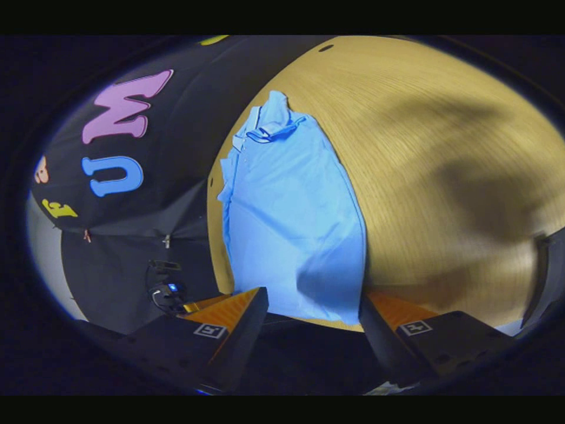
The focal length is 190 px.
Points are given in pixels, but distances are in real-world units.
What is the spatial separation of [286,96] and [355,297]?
1.277 ft

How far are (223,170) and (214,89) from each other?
0.33 m

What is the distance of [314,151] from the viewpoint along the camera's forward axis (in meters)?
0.22

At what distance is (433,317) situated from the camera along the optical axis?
0.06 metres

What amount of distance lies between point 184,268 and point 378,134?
1290 mm

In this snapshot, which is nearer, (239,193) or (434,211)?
(434,211)

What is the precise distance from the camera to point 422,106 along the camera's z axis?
105mm

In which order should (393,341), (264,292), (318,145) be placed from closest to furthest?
(393,341) → (264,292) → (318,145)

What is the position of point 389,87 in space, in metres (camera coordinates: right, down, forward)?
(0.103, -0.148, 0.129)

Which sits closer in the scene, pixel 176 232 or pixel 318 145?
pixel 318 145

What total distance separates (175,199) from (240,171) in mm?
747

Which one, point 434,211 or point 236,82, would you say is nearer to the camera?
point 434,211

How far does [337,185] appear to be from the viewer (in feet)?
0.61

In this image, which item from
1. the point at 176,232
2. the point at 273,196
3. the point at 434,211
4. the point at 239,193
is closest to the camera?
the point at 434,211

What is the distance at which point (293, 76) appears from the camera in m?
0.30

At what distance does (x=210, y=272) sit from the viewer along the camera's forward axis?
1.20 meters

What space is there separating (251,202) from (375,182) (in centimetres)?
26.7

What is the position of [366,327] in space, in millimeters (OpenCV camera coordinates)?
(56, 93, 99)

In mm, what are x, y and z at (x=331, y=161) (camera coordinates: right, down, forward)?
(53, -65, 197)

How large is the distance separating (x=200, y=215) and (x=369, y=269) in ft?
3.88

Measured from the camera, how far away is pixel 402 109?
4.80 inches

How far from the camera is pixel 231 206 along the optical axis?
503 mm

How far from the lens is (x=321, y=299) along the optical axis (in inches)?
7.12
